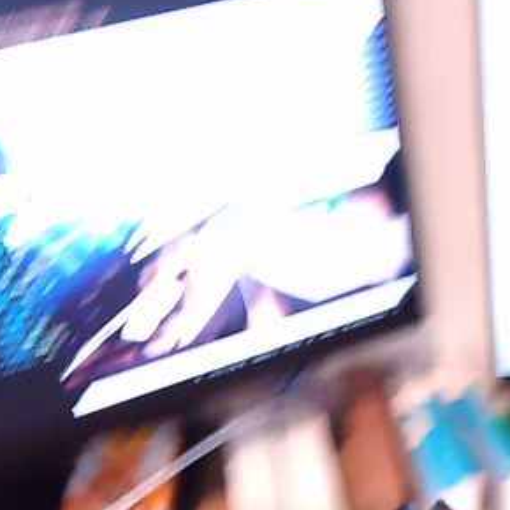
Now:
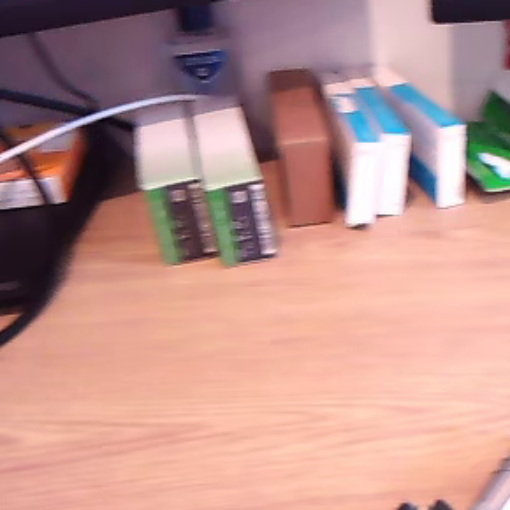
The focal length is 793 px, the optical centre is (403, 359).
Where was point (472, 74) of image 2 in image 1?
out of view
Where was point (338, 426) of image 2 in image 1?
out of view
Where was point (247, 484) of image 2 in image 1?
out of view
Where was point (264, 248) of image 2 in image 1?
out of view
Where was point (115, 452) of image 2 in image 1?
out of view
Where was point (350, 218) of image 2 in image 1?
out of view
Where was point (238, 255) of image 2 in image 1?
out of view
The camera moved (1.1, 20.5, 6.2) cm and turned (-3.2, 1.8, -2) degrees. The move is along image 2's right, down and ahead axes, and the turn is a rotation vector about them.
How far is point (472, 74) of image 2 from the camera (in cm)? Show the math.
Match in image 1: out of view, so can't triangulate
Depth by eye ~ 59.4 cm
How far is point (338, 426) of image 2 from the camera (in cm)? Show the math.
Match in image 1: out of view, so can't triangulate
Depth by eye ~ 33.5 cm
